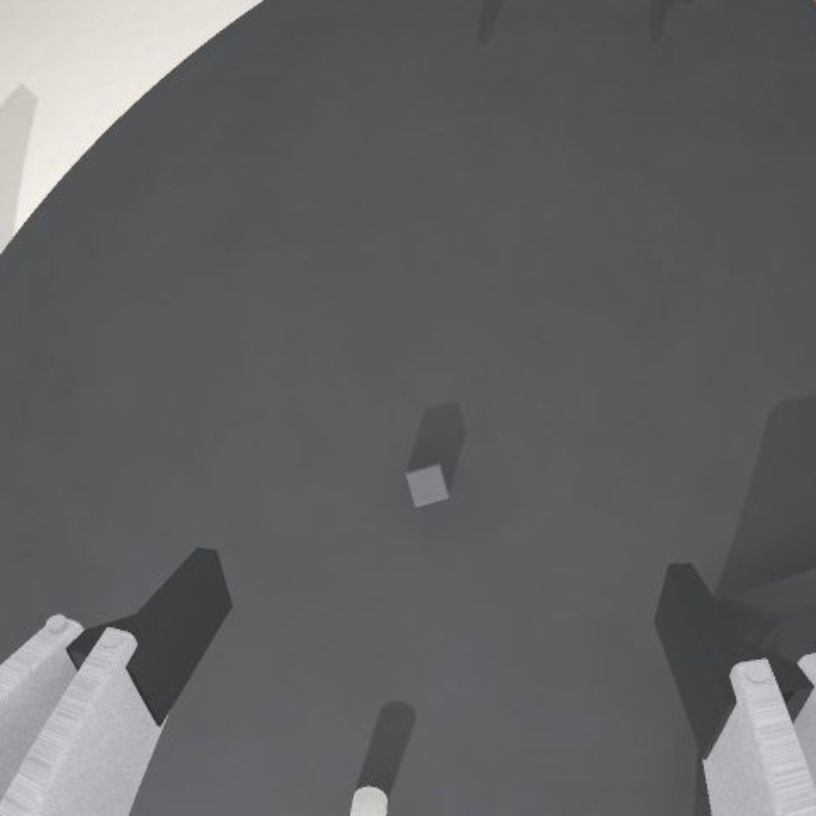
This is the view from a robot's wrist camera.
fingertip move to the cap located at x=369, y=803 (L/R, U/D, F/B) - left by 0.044 m, down by 0.194 m and forward by 0.047 m
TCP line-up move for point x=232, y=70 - left by 0.162 m and up by 0.195 m
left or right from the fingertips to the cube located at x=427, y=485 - left
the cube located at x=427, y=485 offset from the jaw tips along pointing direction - 0.129 m
